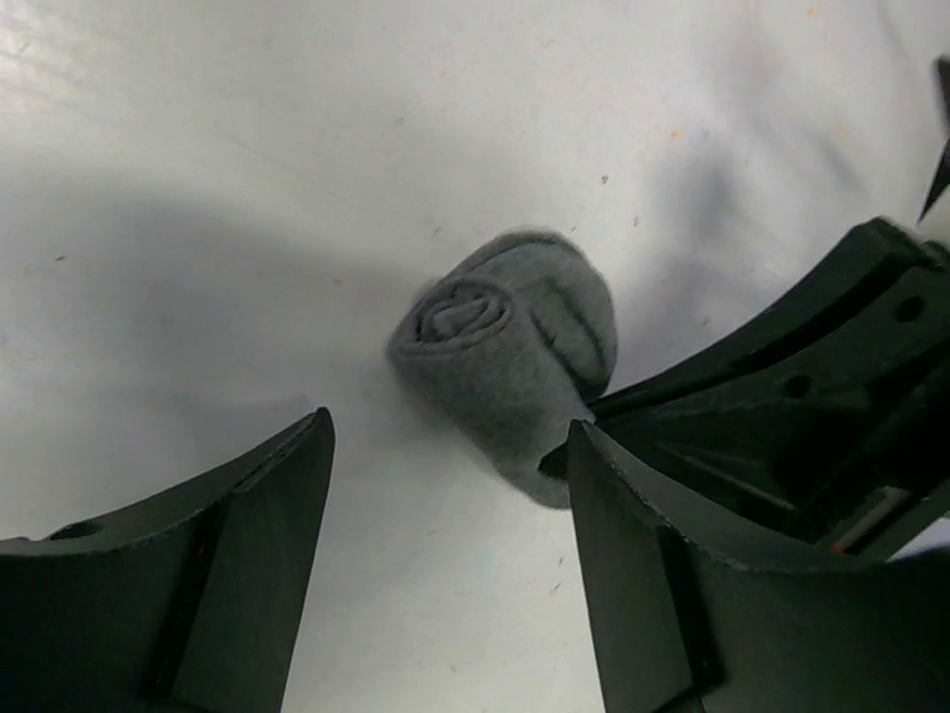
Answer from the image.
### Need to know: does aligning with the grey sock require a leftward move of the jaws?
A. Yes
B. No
B. No

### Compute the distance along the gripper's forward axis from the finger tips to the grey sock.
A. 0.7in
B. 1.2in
B. 1.2in

